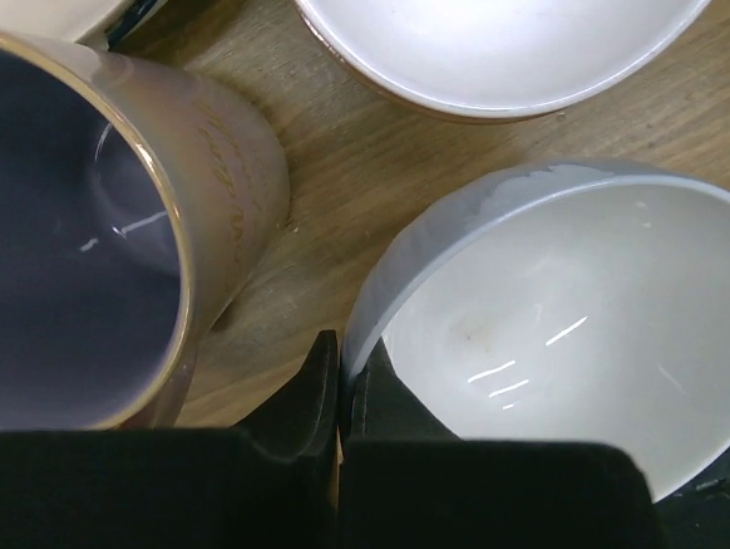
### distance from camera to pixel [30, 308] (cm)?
approximately 14.5 cm

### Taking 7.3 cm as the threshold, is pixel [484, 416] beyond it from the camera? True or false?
true

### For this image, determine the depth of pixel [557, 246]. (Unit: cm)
approximately 15.7 cm

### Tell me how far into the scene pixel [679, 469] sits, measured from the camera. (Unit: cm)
approximately 14.2 cm

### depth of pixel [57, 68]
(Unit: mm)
approximately 84 mm

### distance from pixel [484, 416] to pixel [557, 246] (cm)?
approximately 6.5 cm

